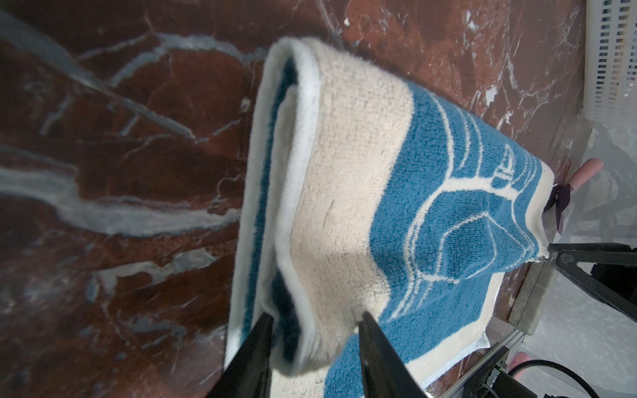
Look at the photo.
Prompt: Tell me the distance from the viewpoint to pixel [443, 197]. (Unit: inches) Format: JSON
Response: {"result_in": 5.3}

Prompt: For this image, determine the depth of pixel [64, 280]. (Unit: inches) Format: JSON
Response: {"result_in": 2.6}

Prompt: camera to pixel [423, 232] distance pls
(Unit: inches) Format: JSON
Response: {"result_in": 5.2}

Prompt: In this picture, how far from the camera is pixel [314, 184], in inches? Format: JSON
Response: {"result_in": 3.2}

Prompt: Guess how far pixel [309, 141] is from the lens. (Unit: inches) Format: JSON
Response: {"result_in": 2.9}

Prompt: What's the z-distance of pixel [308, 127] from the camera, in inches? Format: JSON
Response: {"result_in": 2.8}

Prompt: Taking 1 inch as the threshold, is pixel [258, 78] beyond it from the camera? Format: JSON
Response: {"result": true}

